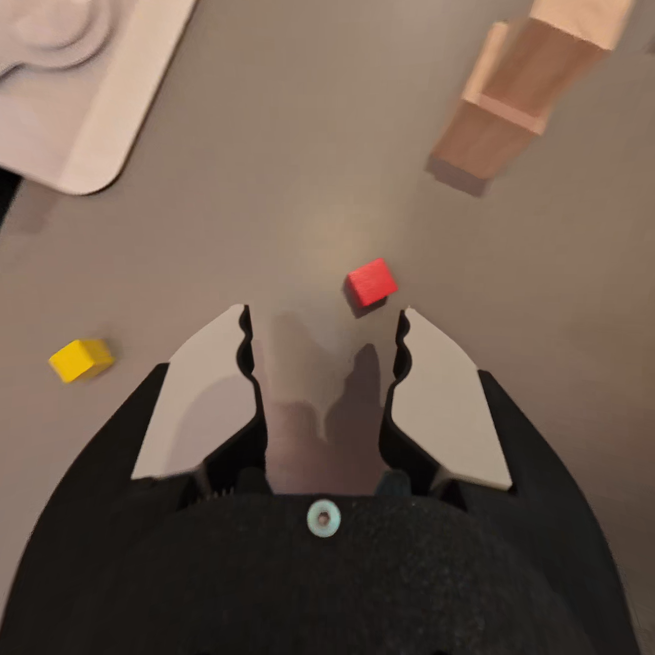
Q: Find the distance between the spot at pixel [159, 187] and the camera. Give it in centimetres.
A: approx. 20.3 centimetres
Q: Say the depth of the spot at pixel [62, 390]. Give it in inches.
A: approx. 7.8 inches
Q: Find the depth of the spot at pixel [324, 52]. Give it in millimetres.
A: approx. 209 millimetres
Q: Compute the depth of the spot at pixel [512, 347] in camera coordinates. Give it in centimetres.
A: approx. 21.0 centimetres
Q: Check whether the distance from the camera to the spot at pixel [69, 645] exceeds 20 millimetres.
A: yes
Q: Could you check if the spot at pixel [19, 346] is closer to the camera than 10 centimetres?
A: no
